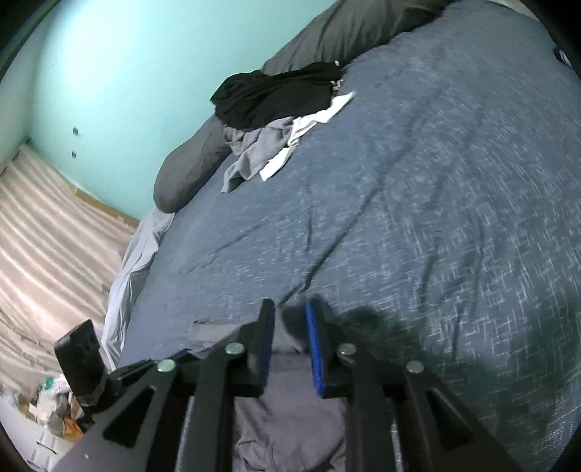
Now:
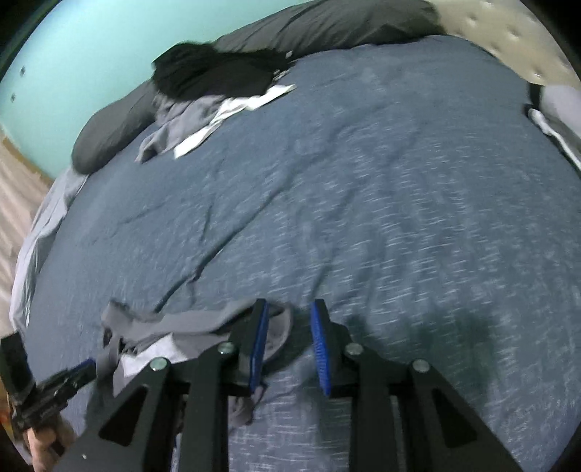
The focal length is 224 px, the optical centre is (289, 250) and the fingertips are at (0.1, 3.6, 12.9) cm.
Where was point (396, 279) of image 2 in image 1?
[497, 258]
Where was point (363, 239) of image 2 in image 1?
[461, 223]
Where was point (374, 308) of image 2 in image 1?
[482, 290]
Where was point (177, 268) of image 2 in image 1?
[286, 281]
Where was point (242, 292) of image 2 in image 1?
[354, 294]
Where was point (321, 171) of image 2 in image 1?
[408, 167]
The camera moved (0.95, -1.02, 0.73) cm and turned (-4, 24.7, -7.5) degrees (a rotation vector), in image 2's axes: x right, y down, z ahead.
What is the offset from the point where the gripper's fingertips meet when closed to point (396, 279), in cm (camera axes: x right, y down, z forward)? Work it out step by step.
In image 1: (497, 258)
Lens distortion: too large to triangulate
Estimated depth ~ 15.9 cm
Right of the camera ~ 8.3 cm
Down from the camera ~ 2.2 cm
Offset = (right, down, depth) - fingertips = (8.3, 2.2, 15.9) - (0.1, 3.6, 12.9) = (8.2, -1.4, 3.0) cm
Would the fingertips close on that exact spot? no
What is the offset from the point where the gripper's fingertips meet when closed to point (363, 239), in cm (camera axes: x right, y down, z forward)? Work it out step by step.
In image 1: (461, 223)
Lens distortion: too large to triangulate
Estimated depth ~ 18.6 cm
Right of the camera ~ 6.4 cm
Down from the camera ~ -1.0 cm
Offset = (right, down, depth) - fingertips = (6.4, -1.0, 18.6) - (0.1, 3.6, 12.9) = (6.3, -4.6, 5.7) cm
Would the fingertips close on that exact spot? no
